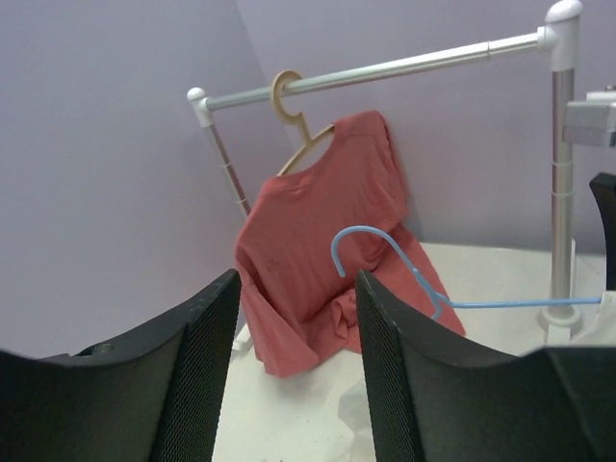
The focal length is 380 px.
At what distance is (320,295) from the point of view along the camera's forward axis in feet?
2.34

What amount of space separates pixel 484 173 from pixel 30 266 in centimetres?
77.6

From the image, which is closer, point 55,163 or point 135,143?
point 55,163

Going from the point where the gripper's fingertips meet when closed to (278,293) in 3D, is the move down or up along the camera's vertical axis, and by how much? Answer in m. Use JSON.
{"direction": "down", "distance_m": 0.070}

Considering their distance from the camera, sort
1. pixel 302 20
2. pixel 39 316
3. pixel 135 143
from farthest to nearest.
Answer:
pixel 302 20
pixel 135 143
pixel 39 316

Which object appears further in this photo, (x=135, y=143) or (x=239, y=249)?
(x=135, y=143)

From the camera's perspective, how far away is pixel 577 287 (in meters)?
0.66

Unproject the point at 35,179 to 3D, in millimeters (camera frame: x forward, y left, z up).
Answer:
(496, 373, 73)

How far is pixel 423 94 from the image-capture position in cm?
70.0

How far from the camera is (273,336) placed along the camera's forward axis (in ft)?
1.93

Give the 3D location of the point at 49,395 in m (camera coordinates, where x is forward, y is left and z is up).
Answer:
(0.046, 0.033, -0.020)

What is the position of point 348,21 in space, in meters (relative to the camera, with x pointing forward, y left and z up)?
(0.680, -0.064, 0.388)

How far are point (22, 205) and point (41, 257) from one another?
0.07 m

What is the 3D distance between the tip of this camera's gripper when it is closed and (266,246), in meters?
0.42

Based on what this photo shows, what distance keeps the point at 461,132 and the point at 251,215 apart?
1.451 feet

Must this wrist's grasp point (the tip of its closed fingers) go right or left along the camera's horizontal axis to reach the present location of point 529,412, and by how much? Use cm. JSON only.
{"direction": "right", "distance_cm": 3.1}

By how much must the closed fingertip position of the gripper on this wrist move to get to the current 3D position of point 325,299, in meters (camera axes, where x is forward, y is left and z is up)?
(0.586, -0.031, -0.104)

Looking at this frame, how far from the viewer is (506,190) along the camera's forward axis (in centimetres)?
74.2

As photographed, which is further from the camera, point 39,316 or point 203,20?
point 203,20

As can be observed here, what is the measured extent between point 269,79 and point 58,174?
19.32 inches

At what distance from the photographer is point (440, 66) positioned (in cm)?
44.6

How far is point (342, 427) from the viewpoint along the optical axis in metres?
0.58

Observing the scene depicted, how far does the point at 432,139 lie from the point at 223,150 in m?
0.41

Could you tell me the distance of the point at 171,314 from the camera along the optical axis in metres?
0.10

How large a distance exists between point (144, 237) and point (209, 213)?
140mm

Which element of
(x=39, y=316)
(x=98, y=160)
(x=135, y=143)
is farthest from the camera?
(x=135, y=143)

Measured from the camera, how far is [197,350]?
9.7 cm
